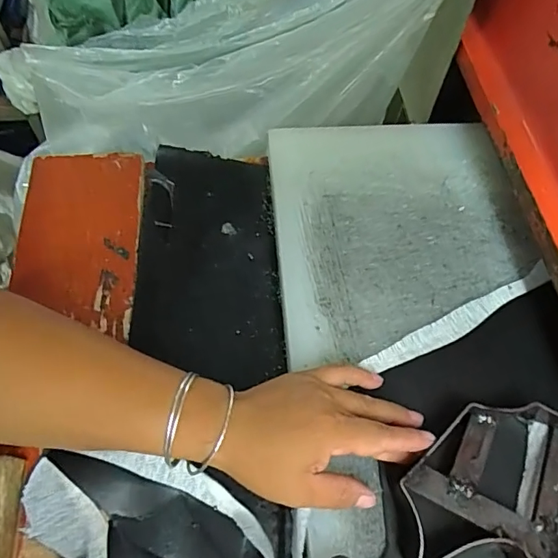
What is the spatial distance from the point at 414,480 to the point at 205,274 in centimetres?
25.6

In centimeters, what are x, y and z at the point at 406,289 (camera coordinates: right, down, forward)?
(11.6, 0.9, 43.4)

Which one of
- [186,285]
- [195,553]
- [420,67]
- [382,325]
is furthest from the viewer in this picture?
[420,67]

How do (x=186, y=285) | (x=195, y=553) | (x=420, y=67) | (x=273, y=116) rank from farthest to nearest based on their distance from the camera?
(x=420, y=67), (x=273, y=116), (x=186, y=285), (x=195, y=553)

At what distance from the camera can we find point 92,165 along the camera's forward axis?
0.505 meters

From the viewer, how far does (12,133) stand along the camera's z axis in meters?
1.296

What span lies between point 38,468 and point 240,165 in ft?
1.092

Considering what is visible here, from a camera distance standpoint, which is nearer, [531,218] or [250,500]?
[250,500]

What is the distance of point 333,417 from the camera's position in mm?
325

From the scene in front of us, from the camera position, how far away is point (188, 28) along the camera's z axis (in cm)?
62.9

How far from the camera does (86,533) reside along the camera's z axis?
349mm

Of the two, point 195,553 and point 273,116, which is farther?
point 273,116

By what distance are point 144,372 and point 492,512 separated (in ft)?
0.848

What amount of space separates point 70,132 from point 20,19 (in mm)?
664

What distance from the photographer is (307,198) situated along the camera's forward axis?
1.556 ft

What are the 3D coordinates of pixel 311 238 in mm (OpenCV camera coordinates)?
(31, -39, 456)

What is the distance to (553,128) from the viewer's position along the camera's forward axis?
44.5 centimetres

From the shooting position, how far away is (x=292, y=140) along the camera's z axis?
0.523 meters

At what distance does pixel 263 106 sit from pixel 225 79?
6.1 cm

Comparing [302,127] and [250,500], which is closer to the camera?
[250,500]

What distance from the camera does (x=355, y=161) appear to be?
1.657ft

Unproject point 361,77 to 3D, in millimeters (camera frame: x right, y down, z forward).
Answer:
(88, -215, 506)

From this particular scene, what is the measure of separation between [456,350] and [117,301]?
0.297 m
